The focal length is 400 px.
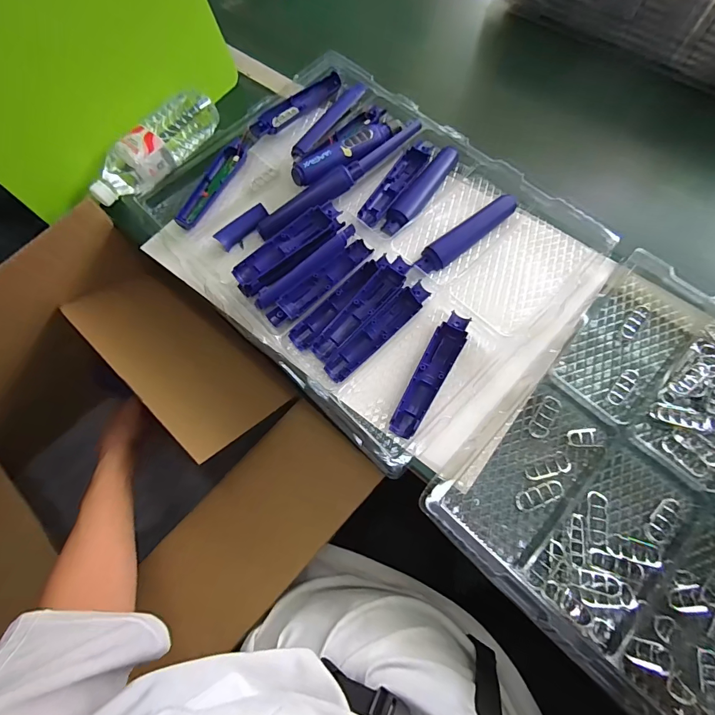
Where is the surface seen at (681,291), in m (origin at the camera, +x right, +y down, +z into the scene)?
(0.410, -0.084, 0.506)

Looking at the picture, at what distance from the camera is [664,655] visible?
0.379 metres

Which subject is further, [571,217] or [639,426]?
[571,217]

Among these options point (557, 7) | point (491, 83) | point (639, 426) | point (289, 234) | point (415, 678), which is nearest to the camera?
point (415, 678)

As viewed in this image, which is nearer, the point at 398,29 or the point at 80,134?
the point at 80,134

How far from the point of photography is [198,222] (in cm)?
58.4

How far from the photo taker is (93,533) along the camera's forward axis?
1.605 feet

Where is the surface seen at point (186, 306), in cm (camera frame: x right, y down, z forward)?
(-28.4, -8.5, 66.5)

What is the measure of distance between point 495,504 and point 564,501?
0.234 feet

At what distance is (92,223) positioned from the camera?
0.577m

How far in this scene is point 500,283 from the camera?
52.9 cm

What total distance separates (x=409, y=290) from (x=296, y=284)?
0.493 ft

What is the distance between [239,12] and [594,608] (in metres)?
1.090

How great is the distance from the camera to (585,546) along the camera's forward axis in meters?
0.414

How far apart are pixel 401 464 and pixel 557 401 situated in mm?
199

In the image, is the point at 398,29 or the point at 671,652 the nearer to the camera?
the point at 671,652

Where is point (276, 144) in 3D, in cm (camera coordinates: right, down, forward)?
(-12.9, -33.6, 63.1)

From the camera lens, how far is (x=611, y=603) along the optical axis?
1.304ft

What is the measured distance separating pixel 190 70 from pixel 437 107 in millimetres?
509

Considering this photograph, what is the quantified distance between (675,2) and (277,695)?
3.274 feet

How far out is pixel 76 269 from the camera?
59.0 centimetres

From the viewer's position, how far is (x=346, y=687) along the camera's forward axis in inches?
14.11

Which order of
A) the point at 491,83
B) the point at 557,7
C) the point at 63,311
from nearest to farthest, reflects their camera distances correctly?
the point at 63,311 → the point at 557,7 → the point at 491,83
